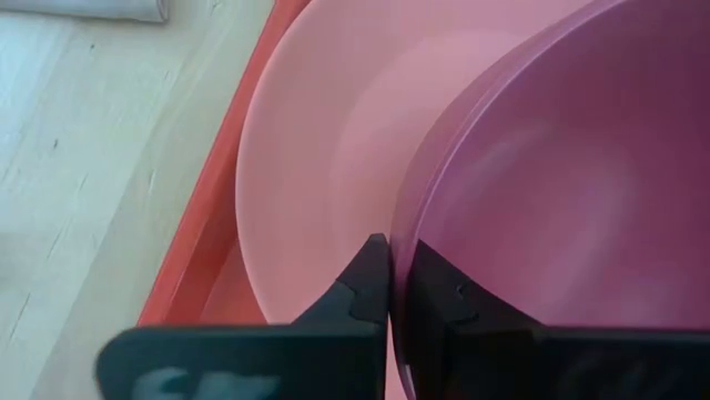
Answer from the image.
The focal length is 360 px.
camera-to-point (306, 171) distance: 16.8 centimetres.
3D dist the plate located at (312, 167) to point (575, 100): 10.7 centimetres.
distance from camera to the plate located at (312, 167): 16.9 centimetres.
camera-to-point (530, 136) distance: 12.0 centimetres.
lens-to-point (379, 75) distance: 17.6 centimetres.
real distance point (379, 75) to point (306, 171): 6.0 centimetres.
